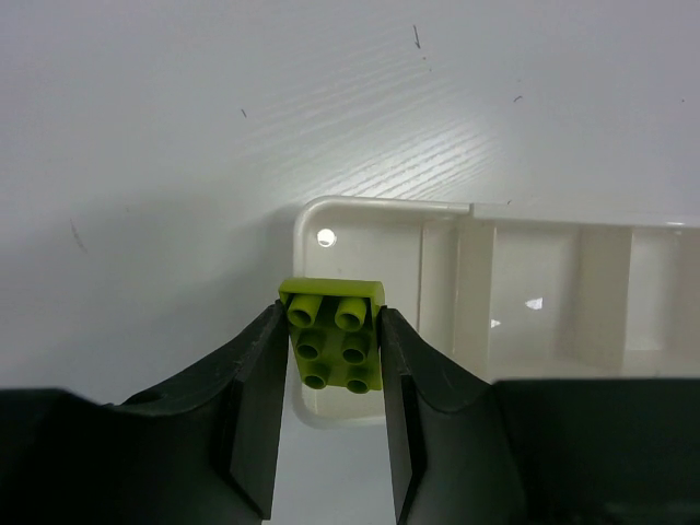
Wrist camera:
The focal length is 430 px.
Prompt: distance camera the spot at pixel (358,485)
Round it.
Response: About 10 in.

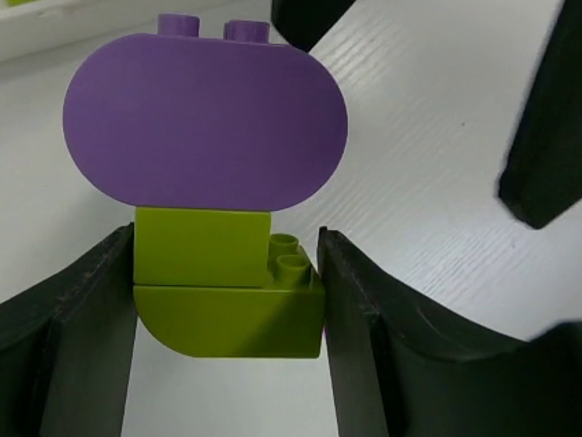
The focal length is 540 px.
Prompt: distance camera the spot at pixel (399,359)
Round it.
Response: About 3 in.

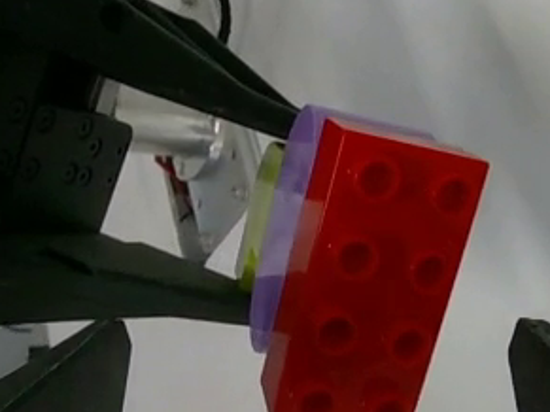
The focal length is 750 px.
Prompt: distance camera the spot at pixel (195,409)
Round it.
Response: About 22 in.

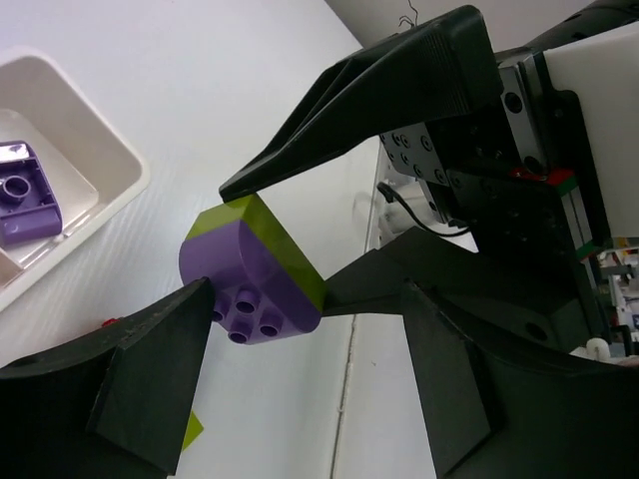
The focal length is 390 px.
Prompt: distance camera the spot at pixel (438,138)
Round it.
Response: About 6 in.

